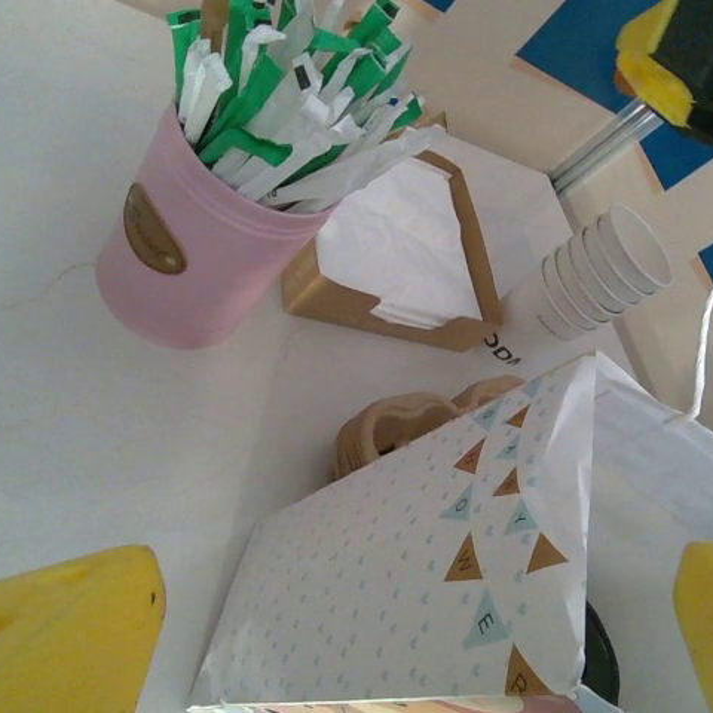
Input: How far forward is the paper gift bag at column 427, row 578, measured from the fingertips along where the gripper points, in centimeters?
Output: 7.5 cm.
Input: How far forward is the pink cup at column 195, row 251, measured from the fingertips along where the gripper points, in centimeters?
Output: 24.8 cm.
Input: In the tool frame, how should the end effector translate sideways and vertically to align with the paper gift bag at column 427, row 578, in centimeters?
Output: Right: 0.4 cm / down: 8.0 cm.
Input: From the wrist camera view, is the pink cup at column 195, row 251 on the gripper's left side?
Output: Yes.
